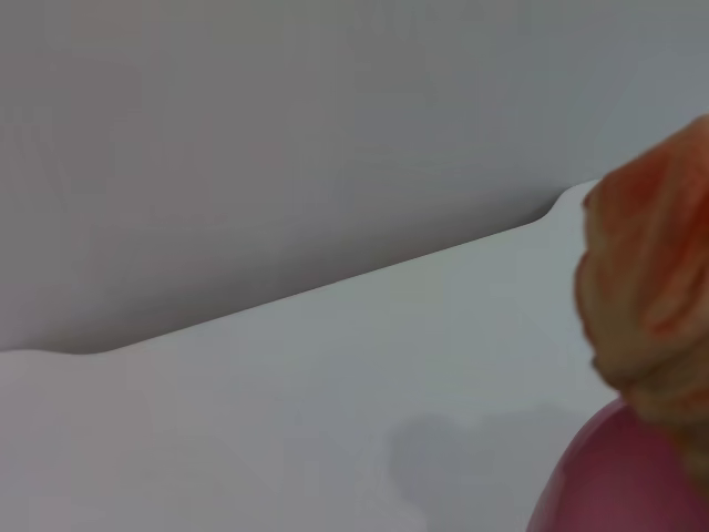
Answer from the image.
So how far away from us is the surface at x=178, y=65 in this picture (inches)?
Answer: roughly 13.1 in
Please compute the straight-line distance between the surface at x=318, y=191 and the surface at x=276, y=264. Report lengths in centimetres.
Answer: roughly 6.1 cm
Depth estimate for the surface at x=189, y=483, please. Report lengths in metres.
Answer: roughly 0.343 m
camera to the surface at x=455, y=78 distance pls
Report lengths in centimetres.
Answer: roughly 41.3 cm
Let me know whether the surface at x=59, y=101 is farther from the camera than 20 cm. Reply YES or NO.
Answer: YES
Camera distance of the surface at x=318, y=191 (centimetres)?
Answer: roughly 42.5 cm
